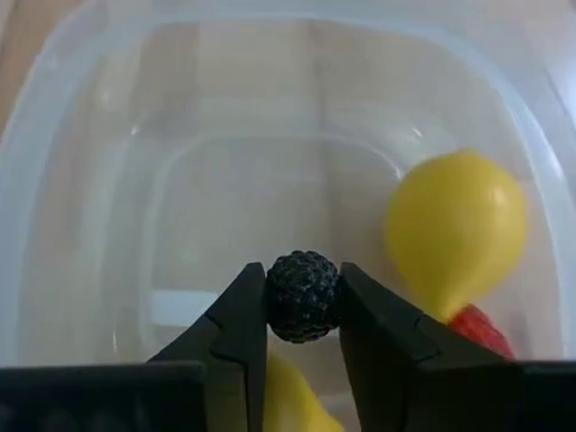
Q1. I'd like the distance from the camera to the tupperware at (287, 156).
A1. approx. 16.9 cm

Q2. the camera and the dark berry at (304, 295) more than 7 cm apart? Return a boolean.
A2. true

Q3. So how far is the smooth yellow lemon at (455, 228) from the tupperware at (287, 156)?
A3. approx. 7.4 cm

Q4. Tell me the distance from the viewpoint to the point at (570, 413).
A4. approx. 3.6 cm

